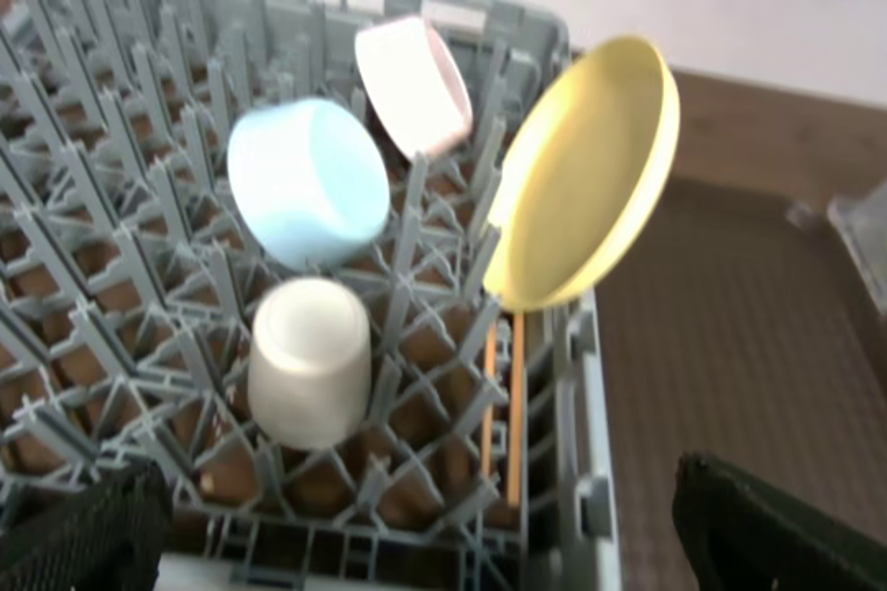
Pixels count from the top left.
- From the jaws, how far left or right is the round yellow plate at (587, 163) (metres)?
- Right: 0.117m
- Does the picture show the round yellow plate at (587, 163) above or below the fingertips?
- Above
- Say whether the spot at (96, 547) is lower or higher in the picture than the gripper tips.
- Lower
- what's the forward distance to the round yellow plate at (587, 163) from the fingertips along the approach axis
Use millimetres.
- 295mm
